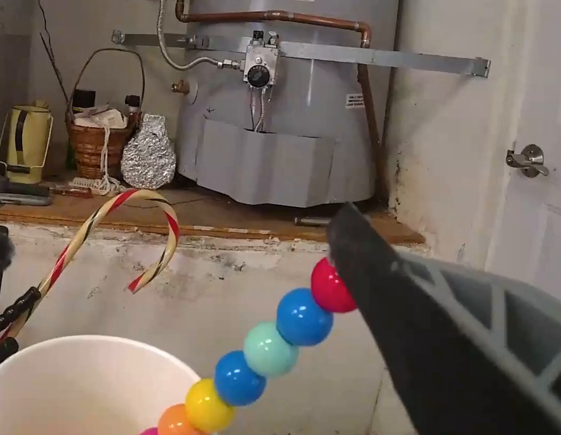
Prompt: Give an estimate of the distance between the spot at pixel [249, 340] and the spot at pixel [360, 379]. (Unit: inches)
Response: roughly 56.2 in

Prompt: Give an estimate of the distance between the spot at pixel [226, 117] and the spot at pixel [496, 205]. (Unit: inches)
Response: roughly 26.5 in

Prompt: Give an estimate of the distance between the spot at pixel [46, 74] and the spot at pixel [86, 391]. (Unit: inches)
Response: roughly 67.0 in

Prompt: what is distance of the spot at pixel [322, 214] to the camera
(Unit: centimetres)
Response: Around 146.3 cm.

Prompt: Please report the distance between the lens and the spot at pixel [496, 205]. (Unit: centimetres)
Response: Estimated at 127.3 cm.

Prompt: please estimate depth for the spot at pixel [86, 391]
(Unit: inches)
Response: That's 8.7 in.

